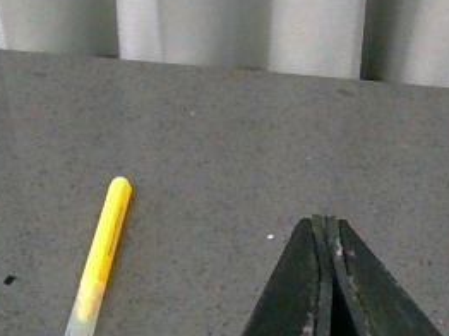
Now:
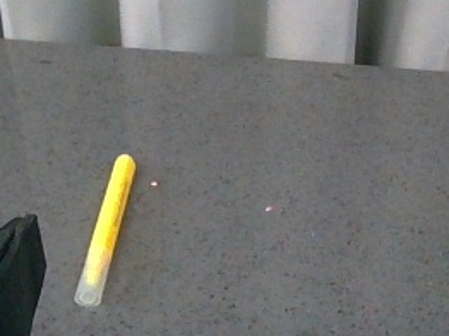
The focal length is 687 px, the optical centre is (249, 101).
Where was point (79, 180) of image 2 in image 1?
[72, 204]
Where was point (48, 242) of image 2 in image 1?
[39, 272]
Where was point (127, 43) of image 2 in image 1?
[125, 55]
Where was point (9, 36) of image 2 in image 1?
[2, 47]
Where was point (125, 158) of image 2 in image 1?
[121, 181]
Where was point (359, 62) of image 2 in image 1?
[365, 77]
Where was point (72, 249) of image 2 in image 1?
[64, 280]
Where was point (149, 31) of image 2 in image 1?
[148, 43]
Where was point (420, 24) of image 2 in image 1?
[429, 39]
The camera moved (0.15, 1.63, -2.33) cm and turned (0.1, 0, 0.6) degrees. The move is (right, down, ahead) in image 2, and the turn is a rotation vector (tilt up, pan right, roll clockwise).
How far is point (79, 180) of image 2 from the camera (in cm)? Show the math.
In image 1: (72, 204)
Lens distortion: small
Without the rotation = (72, 204) rotated by (-0.1, 0, -0.6) degrees = (73, 207)
Parallax in y = 207 − 180 = 27 px
Pixels from centre = 207 − 101 = 106 px
Depth = (focal length × move down − pixels from centre × move ahead) ÷ parallax = (687 × 1.63 − 106 × (-2.33)) ÷ 27 = (1119.81 − (-246.98)) ÷ 27 = 1366.79 ÷ 27 = 50.6 cm
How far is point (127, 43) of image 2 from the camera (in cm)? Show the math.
In image 1: (125, 55)
Lens distortion: small
Without the rotation = (125, 55) rotated by (-0.1, 0, -0.6) degrees = (125, 58)
Parallax in y = 58 − 43 = 15 px
Pixels from centre = 58 − 101 = -43 px
Depth = (focal length × move down − pixels from centre × move ahead) ÷ parallax = (687 × 1.63 − (-43) × (-2.33)) ÷ 15 = (1119.81 − 100.19) ÷ 15 = 1019.62 ÷ 15 = 68.0 cm
